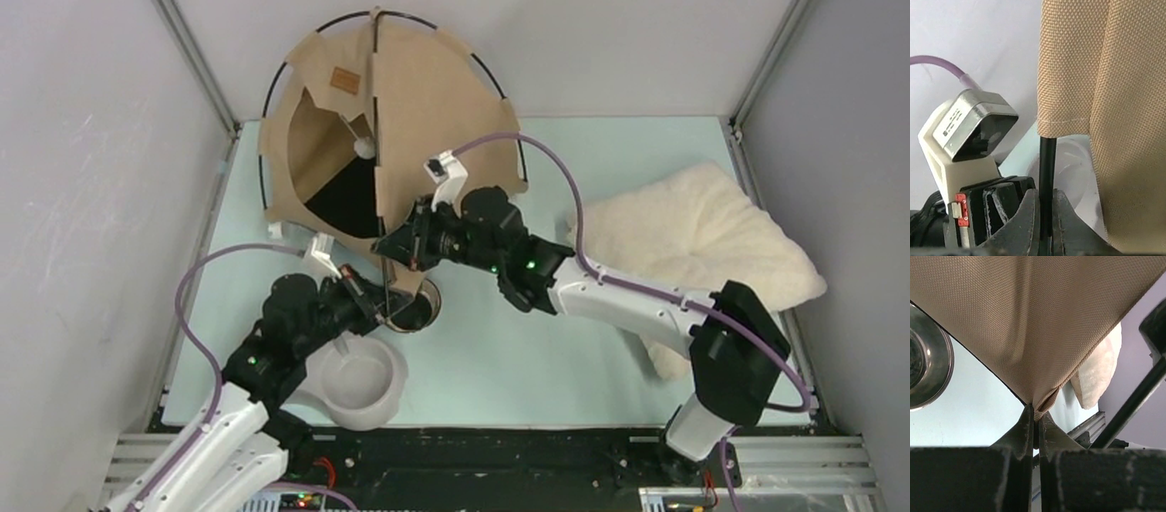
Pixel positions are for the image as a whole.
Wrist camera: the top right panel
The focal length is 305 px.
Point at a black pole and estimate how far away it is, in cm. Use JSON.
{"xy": [1046, 165], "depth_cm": 12.3}
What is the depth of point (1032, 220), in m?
0.103
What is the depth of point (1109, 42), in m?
0.100
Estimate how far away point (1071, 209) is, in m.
0.114
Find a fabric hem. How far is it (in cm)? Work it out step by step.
Location: (1066, 126)
Edges: (1038, 128), (1088, 128)
Size in the image = 1088 - 1038 = 50 px
Actual size: about 1.9 cm
Distance = focal length * actual size / size in the image = 305 * 1.9 / 50 = 11.6 cm
